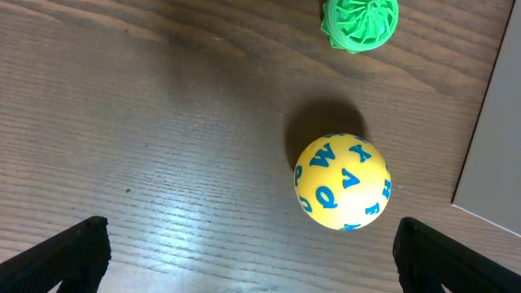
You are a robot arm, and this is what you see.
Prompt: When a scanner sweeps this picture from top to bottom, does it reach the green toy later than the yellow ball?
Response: No.

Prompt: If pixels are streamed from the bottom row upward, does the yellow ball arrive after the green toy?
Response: No.

